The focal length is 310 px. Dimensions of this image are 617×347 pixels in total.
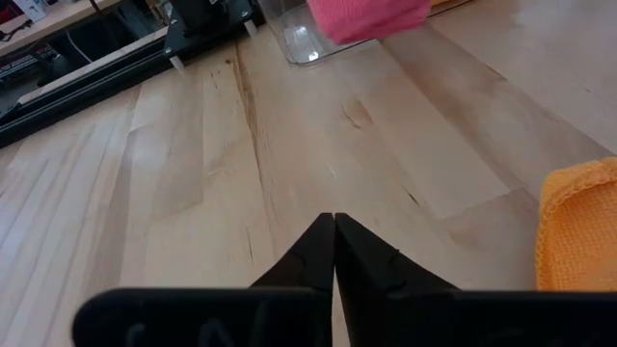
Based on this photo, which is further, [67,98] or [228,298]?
[67,98]

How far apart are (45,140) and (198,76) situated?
0.227m

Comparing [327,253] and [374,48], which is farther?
[374,48]

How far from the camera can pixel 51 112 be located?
0.426 meters

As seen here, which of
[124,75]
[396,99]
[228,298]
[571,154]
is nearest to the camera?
[228,298]

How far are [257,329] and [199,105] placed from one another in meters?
0.330

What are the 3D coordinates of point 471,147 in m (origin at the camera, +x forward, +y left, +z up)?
(0.188, -0.097, 0.017)

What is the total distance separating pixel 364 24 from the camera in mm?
231

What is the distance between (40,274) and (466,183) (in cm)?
31.3

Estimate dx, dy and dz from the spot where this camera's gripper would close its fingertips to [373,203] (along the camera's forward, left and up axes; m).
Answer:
(0.075, -0.027, 0.003)

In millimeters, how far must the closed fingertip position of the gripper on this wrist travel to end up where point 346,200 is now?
84

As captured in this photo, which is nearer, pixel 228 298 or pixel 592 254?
pixel 228 298

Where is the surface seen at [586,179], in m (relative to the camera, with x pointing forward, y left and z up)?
(0.113, -0.101, -0.001)

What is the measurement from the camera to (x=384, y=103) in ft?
0.780

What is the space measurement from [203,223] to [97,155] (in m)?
0.200

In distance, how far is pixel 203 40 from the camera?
0.388m

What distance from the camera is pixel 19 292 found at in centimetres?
23.5

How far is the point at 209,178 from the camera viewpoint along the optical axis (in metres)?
0.248

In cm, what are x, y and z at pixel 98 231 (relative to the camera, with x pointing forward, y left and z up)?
(25.0, 17.2, -4.5)

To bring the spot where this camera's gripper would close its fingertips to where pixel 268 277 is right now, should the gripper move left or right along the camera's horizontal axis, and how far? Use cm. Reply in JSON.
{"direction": "left", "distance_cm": 1.9}

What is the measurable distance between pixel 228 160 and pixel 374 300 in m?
0.213

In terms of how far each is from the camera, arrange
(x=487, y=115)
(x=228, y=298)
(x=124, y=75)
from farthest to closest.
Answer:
(x=124, y=75) → (x=487, y=115) → (x=228, y=298)

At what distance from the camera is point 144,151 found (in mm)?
306

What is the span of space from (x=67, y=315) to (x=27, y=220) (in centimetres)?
15.3

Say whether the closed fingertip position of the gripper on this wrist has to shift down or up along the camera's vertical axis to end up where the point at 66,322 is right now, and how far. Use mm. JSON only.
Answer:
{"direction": "down", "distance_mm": 76}

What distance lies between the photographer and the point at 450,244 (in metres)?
0.155

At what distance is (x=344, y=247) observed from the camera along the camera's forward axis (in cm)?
8.3
